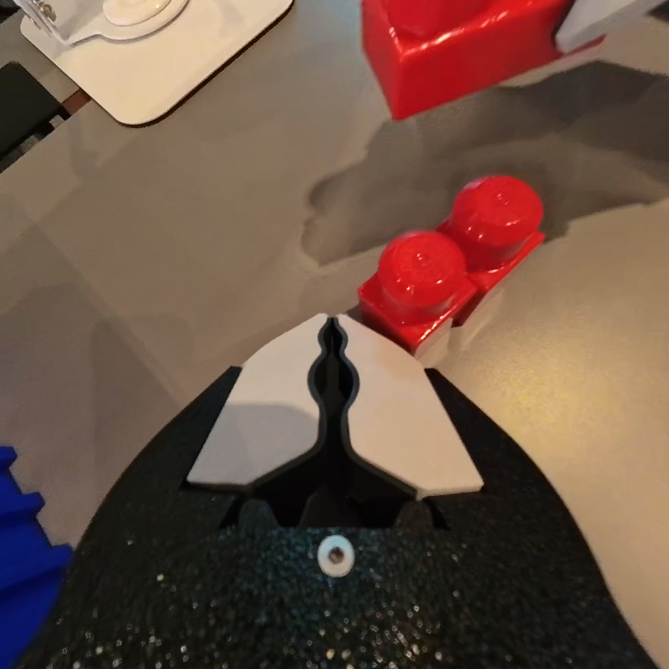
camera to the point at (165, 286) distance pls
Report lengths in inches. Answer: Depth: 7 inches.
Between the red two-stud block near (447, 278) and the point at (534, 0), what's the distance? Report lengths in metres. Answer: roughly 0.07 metres
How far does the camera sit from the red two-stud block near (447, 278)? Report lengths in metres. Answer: About 0.09 metres.
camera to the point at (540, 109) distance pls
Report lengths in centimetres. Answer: It's 18 centimetres away.
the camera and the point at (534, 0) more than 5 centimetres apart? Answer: yes
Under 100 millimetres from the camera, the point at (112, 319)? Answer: no
